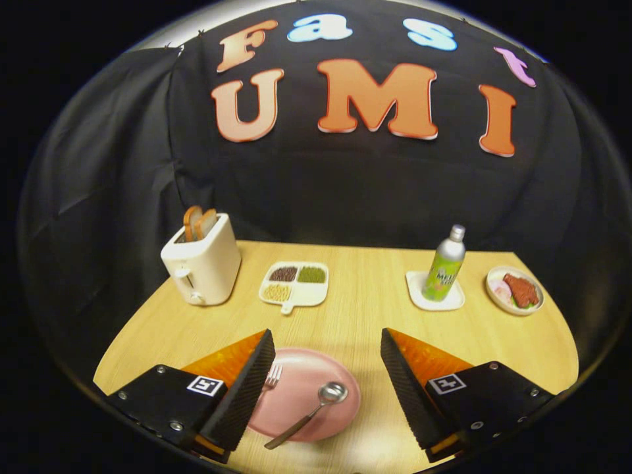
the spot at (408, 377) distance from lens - 74 millimeters
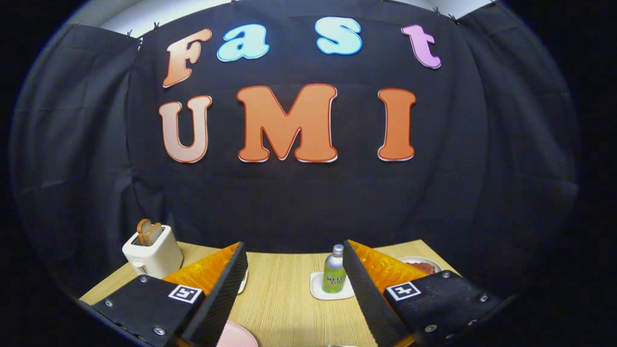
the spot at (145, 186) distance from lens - 730 millimeters
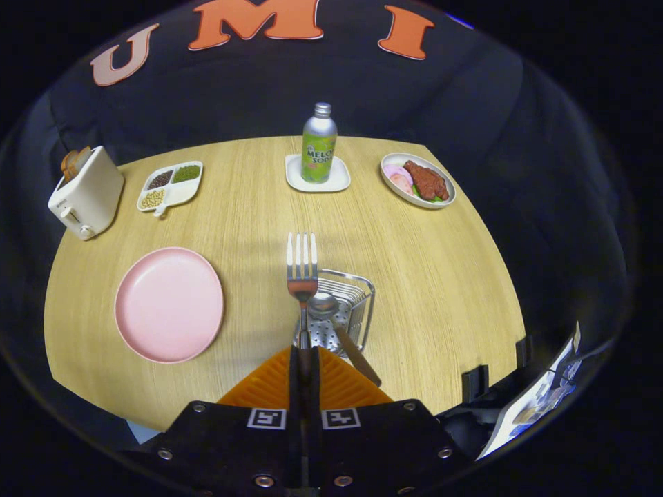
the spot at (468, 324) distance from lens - 331 millimeters
